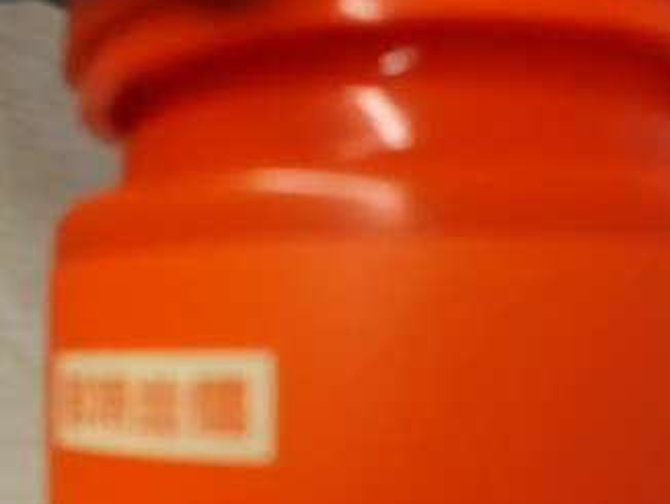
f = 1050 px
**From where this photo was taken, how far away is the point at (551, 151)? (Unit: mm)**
approx. 57 millimetres

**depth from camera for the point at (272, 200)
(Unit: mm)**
approx. 56 millimetres

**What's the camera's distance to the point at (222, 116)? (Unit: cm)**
approx. 6.0 centimetres

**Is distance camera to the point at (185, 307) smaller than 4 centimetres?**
no

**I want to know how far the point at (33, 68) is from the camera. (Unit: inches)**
approx. 25.5 inches

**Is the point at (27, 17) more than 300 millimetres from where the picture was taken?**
yes

